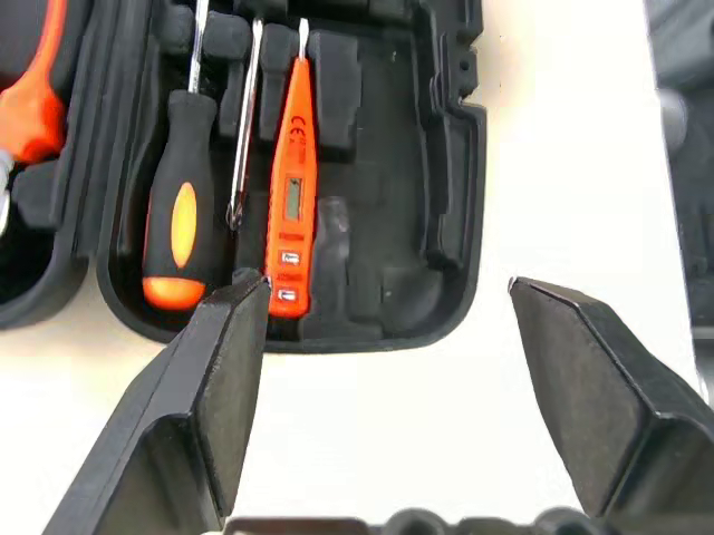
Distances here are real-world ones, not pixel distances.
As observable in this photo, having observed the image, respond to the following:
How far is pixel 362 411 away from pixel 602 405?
0.12 meters

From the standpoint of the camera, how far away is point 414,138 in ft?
0.63

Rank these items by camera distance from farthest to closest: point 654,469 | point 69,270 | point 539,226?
point 539,226 > point 69,270 > point 654,469

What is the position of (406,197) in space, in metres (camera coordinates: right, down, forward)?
(0.021, -0.031, 0.187)

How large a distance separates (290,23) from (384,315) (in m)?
0.13

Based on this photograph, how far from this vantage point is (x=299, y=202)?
166 mm

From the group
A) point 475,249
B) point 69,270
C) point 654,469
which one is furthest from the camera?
point 475,249

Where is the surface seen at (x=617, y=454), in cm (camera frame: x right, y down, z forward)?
(3.9, 2.8, 6.6)

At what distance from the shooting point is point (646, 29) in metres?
0.25

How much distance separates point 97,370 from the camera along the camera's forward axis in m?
0.16

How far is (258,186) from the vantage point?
0.17 m

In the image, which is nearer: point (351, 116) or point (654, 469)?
point (654, 469)

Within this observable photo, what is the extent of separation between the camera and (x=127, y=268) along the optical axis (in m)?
0.15

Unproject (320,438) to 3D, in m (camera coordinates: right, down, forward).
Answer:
(-0.014, 0.067, 0.175)

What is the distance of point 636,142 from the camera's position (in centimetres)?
23.2

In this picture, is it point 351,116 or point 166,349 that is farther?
point 351,116

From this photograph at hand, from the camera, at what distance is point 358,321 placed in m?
0.16

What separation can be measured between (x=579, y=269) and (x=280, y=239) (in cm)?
14.5

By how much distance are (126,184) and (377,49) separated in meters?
0.12

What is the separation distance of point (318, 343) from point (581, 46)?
0.22 m

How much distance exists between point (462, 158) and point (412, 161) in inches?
0.84

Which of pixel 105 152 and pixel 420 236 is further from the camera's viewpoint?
pixel 420 236

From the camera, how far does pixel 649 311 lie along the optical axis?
0.21 meters
